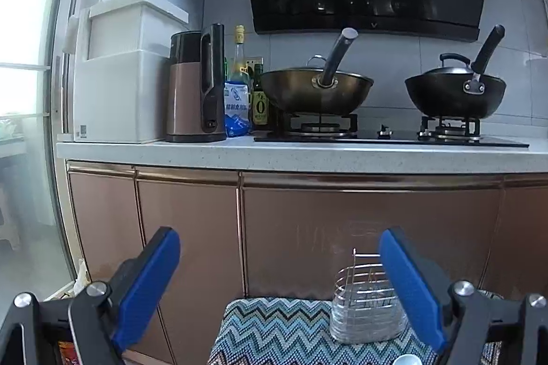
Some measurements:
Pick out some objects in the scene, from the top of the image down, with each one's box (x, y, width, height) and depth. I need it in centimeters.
- black wok: [405, 25, 101, 94]; 59.9 cm
- glass bottle: [229, 25, 22, 64]; 86.7 cm
- black wok: [260, 28, 113, 88]; 68.4 cm
- glass bottle: [251, 63, 18, 67]; 102.4 cm
- metal wire utensil holder: [330, 249, 77, 95]; 41.8 cm

